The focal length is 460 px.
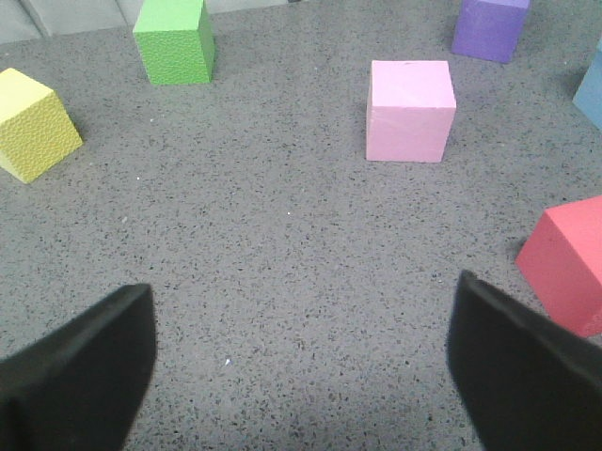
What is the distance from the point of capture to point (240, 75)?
480 millimetres

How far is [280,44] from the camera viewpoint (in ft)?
1.69

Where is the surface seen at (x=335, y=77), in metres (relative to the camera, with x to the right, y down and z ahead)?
(0.034, -0.130, 0.472)

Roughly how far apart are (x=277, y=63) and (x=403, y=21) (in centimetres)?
16.1

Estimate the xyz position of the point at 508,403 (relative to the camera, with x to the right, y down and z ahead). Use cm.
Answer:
(3.8, 3.7, 8.5)

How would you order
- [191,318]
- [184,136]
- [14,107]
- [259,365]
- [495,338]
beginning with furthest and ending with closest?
[184,136], [14,107], [191,318], [259,365], [495,338]

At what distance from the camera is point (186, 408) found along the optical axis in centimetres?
27.3

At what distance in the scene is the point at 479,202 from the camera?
36.1 cm

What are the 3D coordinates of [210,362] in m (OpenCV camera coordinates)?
(-0.057, 0.099, 0.290)

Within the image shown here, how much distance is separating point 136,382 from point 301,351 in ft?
0.68

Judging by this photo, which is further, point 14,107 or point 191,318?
point 14,107

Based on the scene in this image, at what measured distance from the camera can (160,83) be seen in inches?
18.58

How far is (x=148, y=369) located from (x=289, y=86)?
39.7 cm

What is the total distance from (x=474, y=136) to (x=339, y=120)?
121mm

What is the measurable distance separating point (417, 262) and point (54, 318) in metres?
0.25

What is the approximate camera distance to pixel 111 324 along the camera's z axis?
0.09 meters

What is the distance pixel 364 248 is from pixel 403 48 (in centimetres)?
26.5

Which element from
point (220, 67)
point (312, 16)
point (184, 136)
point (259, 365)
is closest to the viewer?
point (259, 365)

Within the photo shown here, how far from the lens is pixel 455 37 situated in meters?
0.47

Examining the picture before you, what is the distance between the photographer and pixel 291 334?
0.981ft

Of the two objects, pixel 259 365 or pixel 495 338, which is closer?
pixel 495 338

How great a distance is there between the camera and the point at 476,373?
96 millimetres

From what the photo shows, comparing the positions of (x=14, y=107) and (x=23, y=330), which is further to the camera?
(x=14, y=107)
